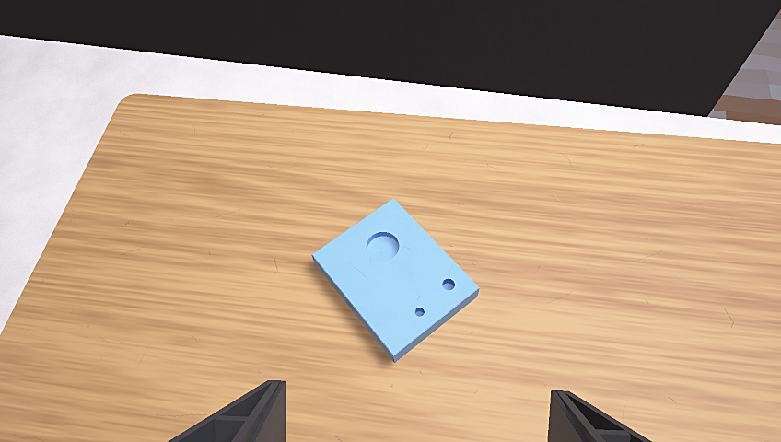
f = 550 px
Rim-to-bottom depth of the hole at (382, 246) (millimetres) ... 6
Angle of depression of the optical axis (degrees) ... 60
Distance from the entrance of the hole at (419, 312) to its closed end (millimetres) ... 6
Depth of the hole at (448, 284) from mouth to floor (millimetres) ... 7
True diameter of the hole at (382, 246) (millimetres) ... 21
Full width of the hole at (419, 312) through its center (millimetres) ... 6
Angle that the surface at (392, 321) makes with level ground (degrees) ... 0
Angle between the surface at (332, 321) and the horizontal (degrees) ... 0
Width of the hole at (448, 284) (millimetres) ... 8
